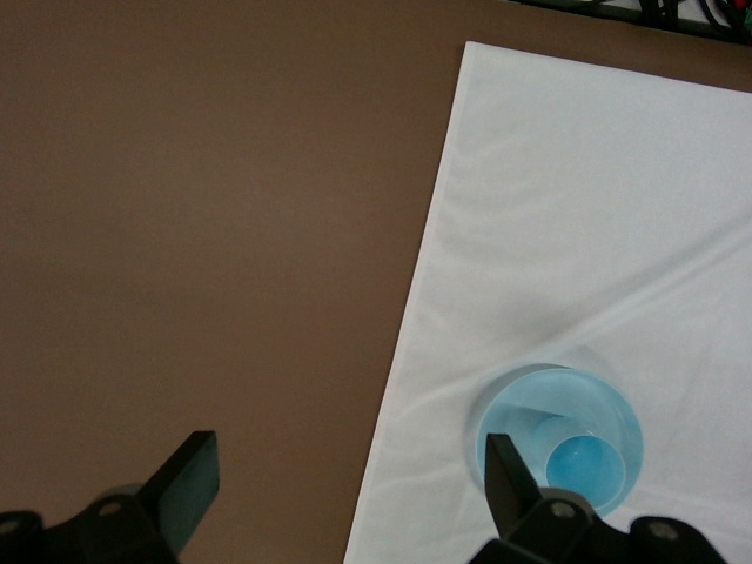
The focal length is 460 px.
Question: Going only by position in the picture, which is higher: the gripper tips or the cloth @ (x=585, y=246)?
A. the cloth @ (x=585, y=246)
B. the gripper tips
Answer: A.

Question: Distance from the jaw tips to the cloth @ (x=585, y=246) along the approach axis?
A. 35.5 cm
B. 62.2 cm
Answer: A.

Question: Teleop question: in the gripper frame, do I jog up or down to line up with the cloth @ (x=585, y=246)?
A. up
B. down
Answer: A.

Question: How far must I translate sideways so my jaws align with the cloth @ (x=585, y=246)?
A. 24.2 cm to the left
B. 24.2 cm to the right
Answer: B.

